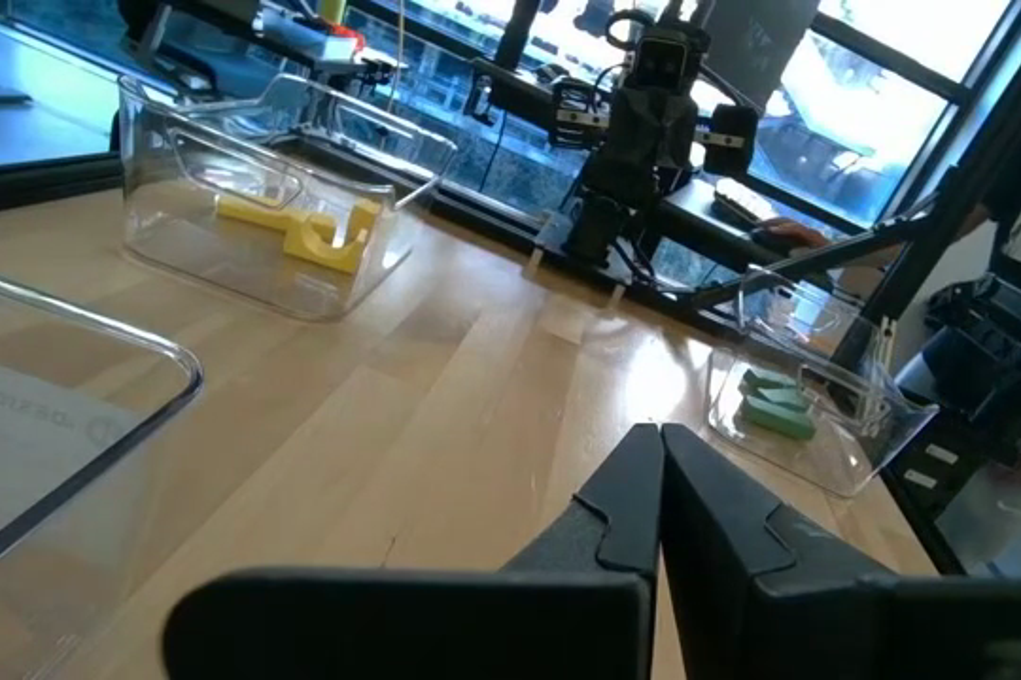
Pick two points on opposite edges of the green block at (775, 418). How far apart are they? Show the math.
Actual span ≈ 7.8 cm
Endpoints: (741, 407), (813, 431)
Span in pixels = √((813 - 741)² + (431 - 407)²) = 76 px
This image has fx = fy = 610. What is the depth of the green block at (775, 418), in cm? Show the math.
Depth = focal length · actual span / span in pixels = 610 · 7.8 / 76 = 62.6 cm
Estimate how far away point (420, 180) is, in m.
0.780
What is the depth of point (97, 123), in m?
2.727
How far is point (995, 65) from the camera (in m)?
3.259
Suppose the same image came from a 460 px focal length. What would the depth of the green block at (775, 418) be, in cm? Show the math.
Depth = focal length · actual span / span in pixels = 460 · 7.8 / 76 = 47.2 cm
